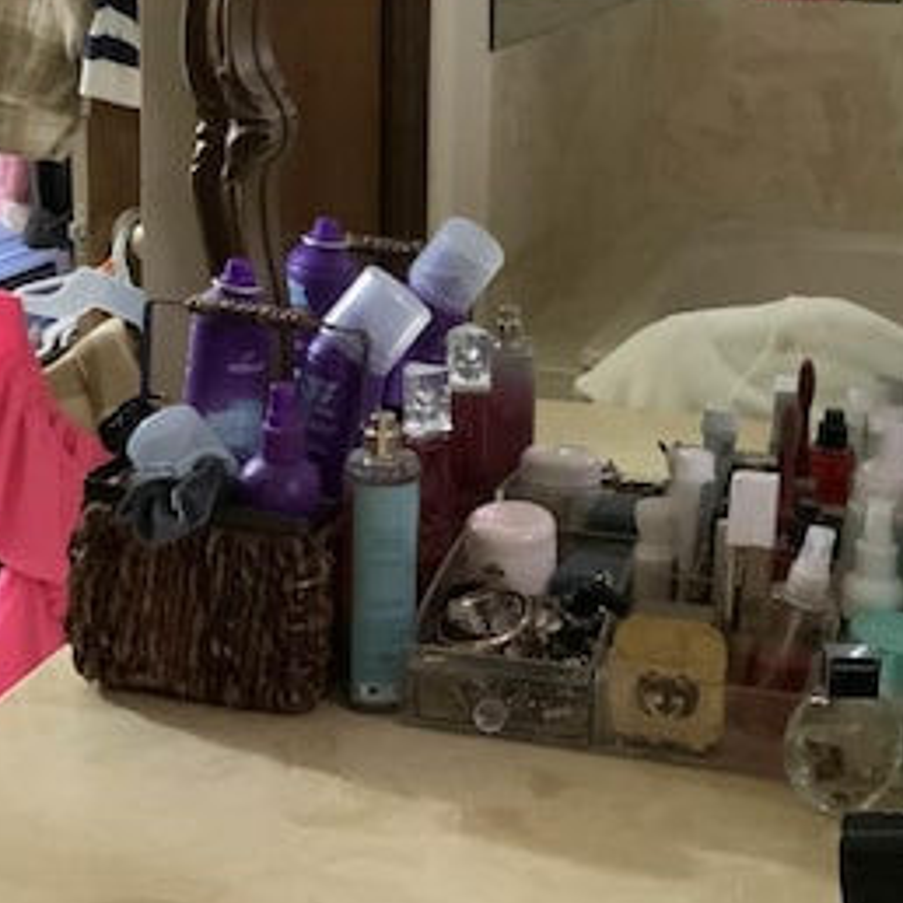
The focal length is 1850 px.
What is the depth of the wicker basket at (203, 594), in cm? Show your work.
Edge pixels: (69, 606), (339, 606)
Real size ≈ 17.1 cm
Size in pixels = 339 - 69 = 270 px
Distance = focal length × real size / size in pixels = 1850 × 17.1 / 270 = 117.2 cm
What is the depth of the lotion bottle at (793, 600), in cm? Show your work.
Edge pixels: (832, 525), (772, 690)
Real size ≈ 11.3 cm
Size in pixels = √((832 - 772)² + (690 - 525)²) = 176 px
Distance = focal length × real size / size in pixels = 1850 × 11.3 / 176 = 118.8 cm
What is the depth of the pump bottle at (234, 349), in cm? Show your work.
Edge pixels: (248, 261), (231, 457)
Real size ≈ 14.0 cm
Size in pixels = √((248 - 231)² + (457 - 261)²) = 197 px
Distance = focal length × real size / size in pixels = 1850 × 14.0 / 197 = 131.5 cm
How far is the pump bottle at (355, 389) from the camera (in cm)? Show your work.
Edge pixels: (425, 304), (323, 492)
Real size ≈ 14.7 cm
Size in pixels = √((425 - 323)² + (492 - 304)²) = 214 px
Distance = focal length × real size / size in pixels = 1850 × 14.7 / 214 = 127.1 cm
